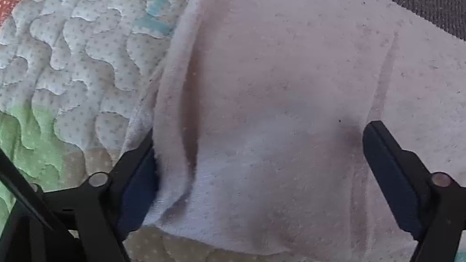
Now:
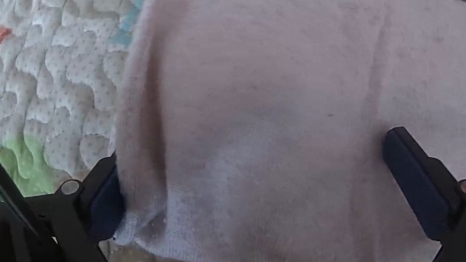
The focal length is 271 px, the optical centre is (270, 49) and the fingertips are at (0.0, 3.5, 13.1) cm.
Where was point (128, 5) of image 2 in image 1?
out of view
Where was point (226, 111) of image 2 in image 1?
[255, 104]
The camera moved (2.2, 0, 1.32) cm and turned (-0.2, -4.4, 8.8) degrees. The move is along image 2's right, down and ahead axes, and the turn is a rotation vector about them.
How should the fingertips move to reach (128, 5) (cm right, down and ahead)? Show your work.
In image 1: out of view, so can't triangulate
Depth ≈ 13.8 cm
Right of the camera ≈ -8.1 cm
Down from the camera ≈ -2.5 cm
From the fingertips = (right, down, depth) - fingertips = (-8.1, -2.5, 13.8) - (0.0, 3.5, 13.1) = (-8.1, -6.0, 0.7) cm
Between the fingers? no
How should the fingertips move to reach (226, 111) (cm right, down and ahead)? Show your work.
In image 1: (255, 104)
Lens distortion: small
With the camera's turn undone = (255, 104) rotated by (0.2, 4.4, -8.8) degrees = (284, 103)
Parallax in x = 284 - 226 = 58 px
Pixels from centre = 284 - 270 = 14 px
Depth = (focal length × move right - pixels from centre × move ahead) / parallax = (271 × 2.2 - 14 × 1.32) / 58 = (596.2 - 18.48) / 58 = 577.72 / 58 = 10.0 cm
Right of the camera = (x - centre x) × depth / focal length = (226 - 270) × 10.0 / 271 = -1.6 cm
Down from the camera = (y - centre y) × depth / focal length = (111 - 49) × 10.0 / 271 = 2.3 cm
From the fingertips = (right, down, depth) - fingertips = (-1.6, 2.3, 10.0) - (0.0, 3.5, 13.1) = (-1.6, -1.2, -3.1) cm
Between the fingers? no
